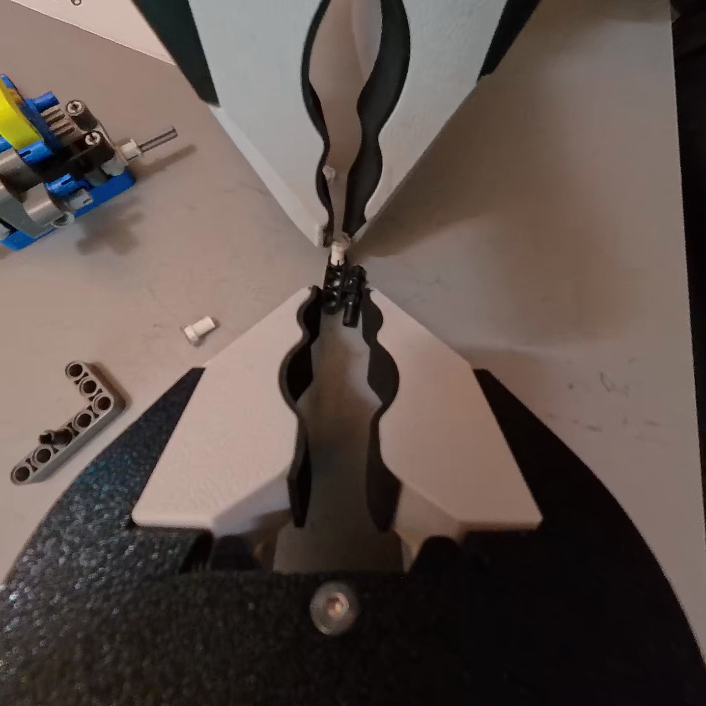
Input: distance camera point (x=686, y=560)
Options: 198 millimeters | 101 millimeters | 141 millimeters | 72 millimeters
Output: 141 millimeters
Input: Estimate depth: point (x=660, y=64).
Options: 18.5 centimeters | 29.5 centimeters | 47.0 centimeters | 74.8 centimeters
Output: 18.5 centimeters
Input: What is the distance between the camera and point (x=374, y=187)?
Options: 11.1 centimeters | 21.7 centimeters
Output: 11.1 centimeters
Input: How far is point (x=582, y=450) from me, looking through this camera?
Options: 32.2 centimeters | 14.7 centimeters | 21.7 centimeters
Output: 14.7 centimeters
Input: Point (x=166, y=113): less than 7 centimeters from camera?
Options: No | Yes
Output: No
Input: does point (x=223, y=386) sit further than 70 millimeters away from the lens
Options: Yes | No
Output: Yes
